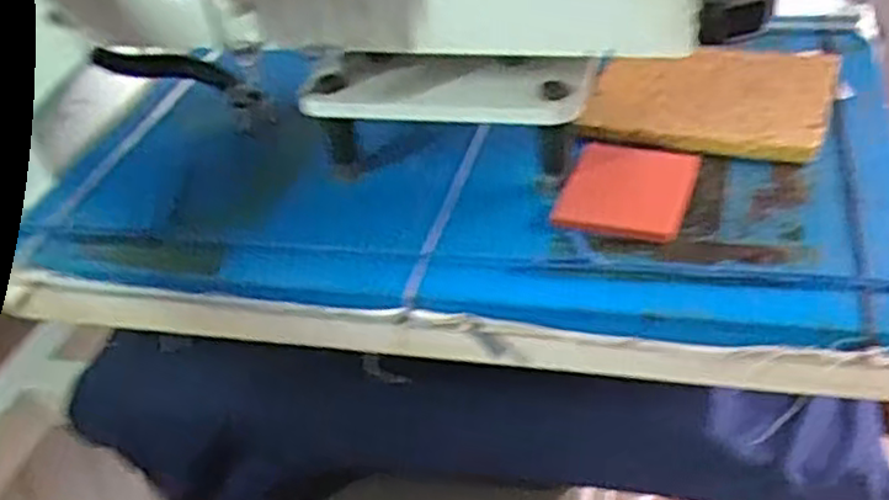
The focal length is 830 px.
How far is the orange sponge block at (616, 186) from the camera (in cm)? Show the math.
Opposite edges: (562, 186), (690, 204)
Actual size ≈ 8.5 cm
Size in pixels = √((690 - 562)² + (204 - 186)²) = 129 px
Depth = focal length · actual size / size in pixels = 830 · 8.5 / 129 = 54.7 cm
